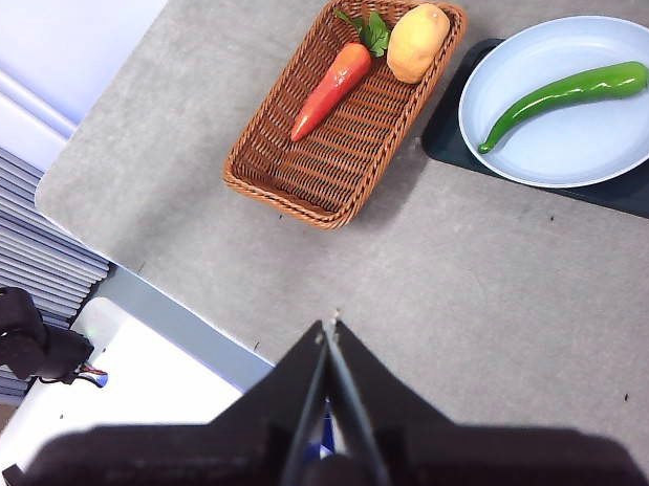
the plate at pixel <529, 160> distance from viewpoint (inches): 18.5
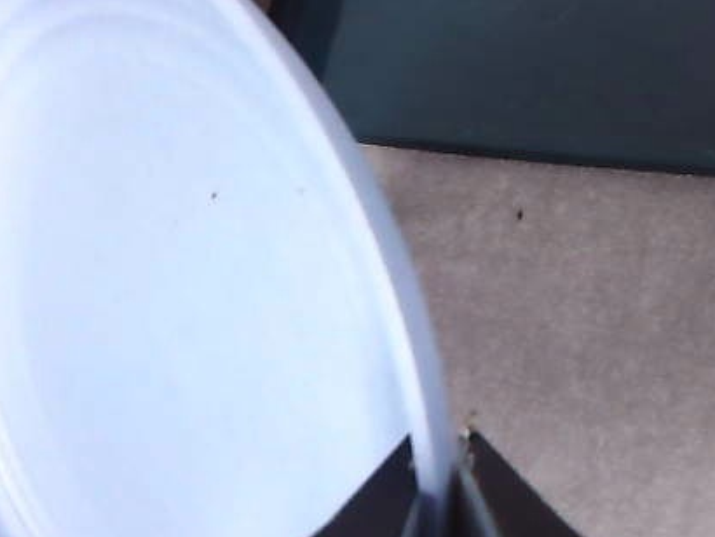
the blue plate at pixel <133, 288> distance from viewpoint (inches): 7.4
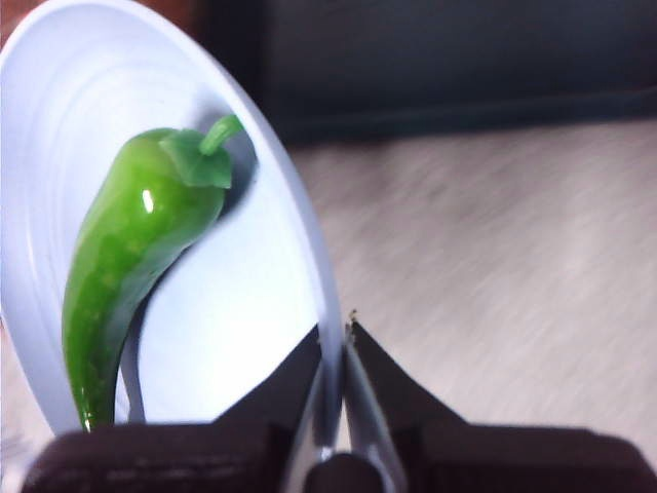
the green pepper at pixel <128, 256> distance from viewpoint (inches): 6.1
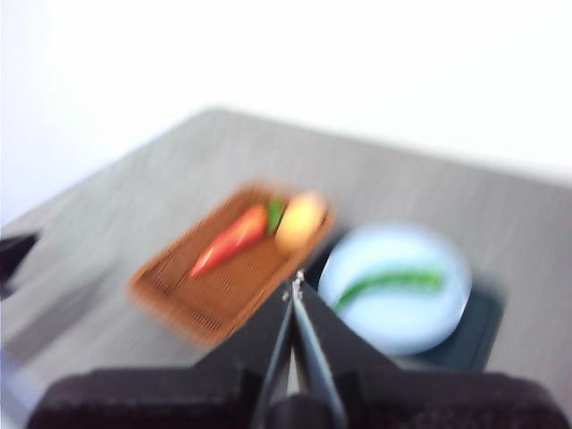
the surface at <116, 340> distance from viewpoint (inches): 22.4
